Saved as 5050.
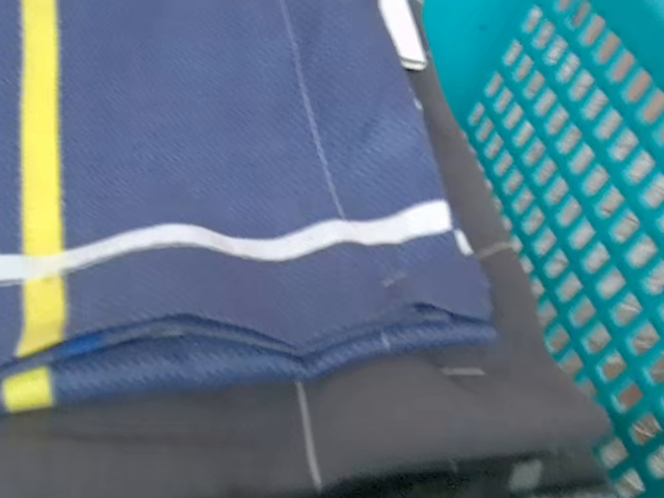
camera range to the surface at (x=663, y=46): 9 inches
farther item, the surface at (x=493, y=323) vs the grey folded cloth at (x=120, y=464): the surface at (x=493, y=323)
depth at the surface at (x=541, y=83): 11 inches
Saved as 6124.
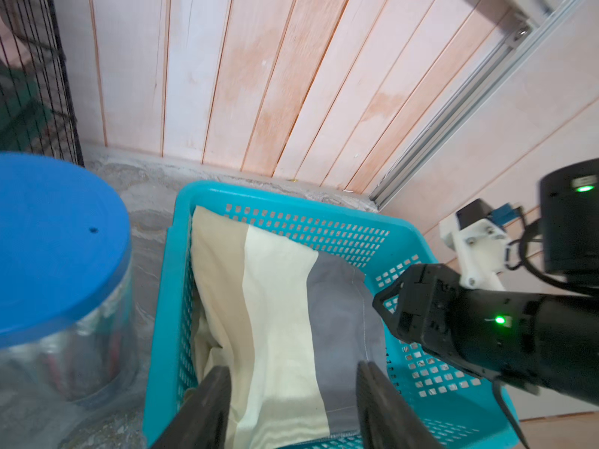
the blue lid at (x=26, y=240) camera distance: 3 inches
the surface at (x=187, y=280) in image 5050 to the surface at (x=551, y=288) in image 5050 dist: 6 inches
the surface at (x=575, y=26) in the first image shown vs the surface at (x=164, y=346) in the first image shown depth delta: 4 inches
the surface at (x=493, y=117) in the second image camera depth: 17 inches
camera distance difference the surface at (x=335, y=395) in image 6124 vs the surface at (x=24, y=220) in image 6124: 8 inches
